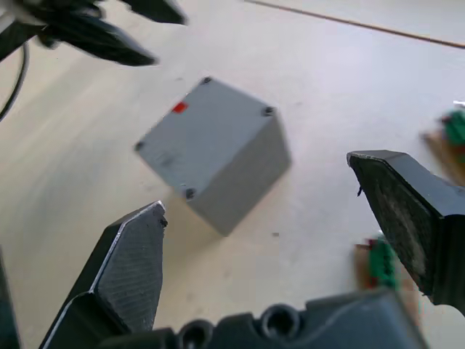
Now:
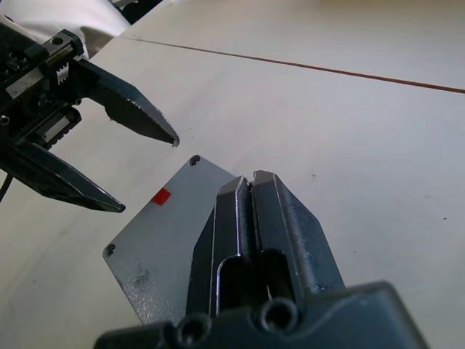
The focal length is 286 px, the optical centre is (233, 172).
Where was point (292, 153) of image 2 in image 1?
[284, 83]
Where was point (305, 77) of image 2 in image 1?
[301, 19]
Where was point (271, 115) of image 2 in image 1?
[269, 52]
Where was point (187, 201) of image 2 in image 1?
[203, 105]
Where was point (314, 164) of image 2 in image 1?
[301, 92]
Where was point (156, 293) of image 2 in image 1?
[181, 163]
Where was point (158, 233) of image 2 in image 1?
[180, 126]
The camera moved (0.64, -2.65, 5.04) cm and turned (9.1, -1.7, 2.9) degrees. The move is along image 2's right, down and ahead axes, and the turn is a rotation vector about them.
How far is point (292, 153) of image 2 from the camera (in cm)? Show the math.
Match in image 1: (284, 83)
Lens distortion: small
With the camera's turn undone = (284, 83) rotated by (-9.1, 1.7, -2.9) degrees = (287, 128)
Parallax in y = 128 - 153 = -25 px
Pixels from centre = 128 - 172 = -44 px
Depth = (focal length * move down - pixels from centre * move ahead) / parallax = (286 * (-2.65) - (-44) * 5.04) / (-25) = (-757.9 - (-221.76)) / (-25) = -536.14 / (-25) = 21.4 cm
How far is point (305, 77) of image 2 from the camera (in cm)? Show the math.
Match in image 1: (301, 19)
Lens distortion: small
With the camera's turn undone = (301, 19) rotated by (-9.1, 1.7, -2.9) degrees = (299, 69)
Parallax in y = 69 - 77 = -8 px, too small to triangulate
Estimated depth ~ 25.8 cm
